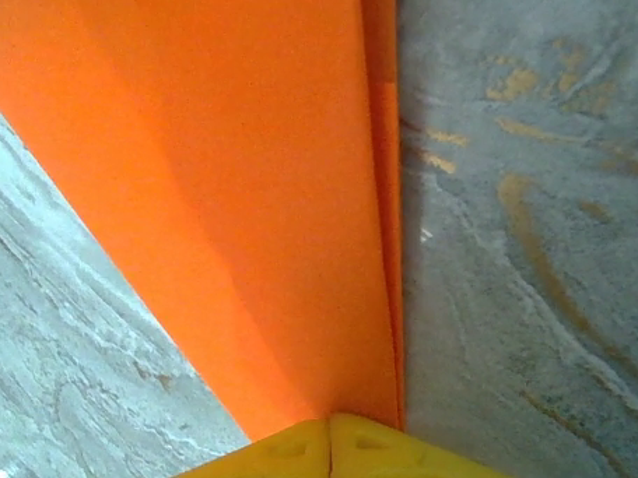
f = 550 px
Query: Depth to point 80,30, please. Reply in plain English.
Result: About 10 cm.
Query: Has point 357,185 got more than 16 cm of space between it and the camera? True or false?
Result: false
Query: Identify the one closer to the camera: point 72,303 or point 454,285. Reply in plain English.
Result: It's point 454,285.
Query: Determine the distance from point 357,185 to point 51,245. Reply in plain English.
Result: Around 9 cm, point to point.
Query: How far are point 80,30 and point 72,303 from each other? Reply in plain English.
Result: They're about 6 cm apart.
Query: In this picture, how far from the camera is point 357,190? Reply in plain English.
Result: The depth is 7 cm.
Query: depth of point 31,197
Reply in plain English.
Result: That's 12 cm.
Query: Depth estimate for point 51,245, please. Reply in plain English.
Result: Roughly 13 cm.
